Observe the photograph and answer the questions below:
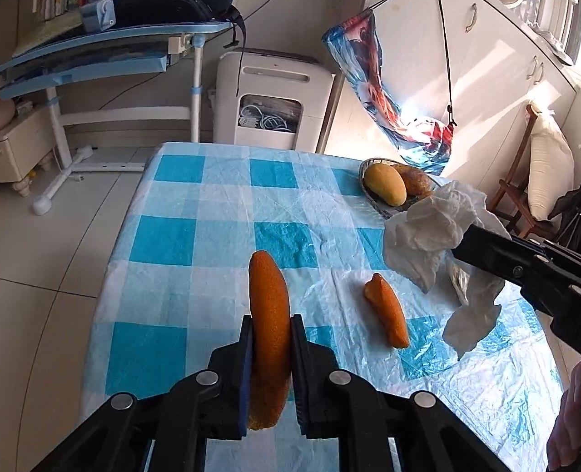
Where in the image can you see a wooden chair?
(522, 204)

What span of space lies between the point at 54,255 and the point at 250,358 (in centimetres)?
86.8

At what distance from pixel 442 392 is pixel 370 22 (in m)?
0.85

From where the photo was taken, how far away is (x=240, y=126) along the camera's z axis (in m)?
0.85

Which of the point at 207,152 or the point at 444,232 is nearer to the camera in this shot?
the point at 444,232

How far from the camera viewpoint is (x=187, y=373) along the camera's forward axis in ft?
0.51

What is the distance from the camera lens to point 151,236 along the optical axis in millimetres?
224

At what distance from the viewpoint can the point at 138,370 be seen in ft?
0.48

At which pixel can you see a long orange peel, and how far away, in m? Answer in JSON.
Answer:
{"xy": [266, 290], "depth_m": 0.123}

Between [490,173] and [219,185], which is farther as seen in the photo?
[490,173]

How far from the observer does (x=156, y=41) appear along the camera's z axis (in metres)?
0.48

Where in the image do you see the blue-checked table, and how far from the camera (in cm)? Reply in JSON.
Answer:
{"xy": [180, 358], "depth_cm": 16.1}

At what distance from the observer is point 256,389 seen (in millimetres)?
99

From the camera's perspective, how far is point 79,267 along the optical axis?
61.9 centimetres

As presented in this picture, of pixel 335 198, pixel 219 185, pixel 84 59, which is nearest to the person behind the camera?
pixel 219 185

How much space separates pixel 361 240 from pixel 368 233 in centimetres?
1.7

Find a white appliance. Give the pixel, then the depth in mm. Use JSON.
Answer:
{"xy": [270, 95], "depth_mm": 767}

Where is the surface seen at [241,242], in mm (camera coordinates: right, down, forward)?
(-43, 5, 244)

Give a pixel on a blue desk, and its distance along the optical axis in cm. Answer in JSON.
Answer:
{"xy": [98, 49], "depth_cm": 46.5}

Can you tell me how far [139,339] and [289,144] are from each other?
84.5cm

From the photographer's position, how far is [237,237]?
24.7cm

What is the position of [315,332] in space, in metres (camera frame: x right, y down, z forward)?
(0.019, 0.071, 0.199)
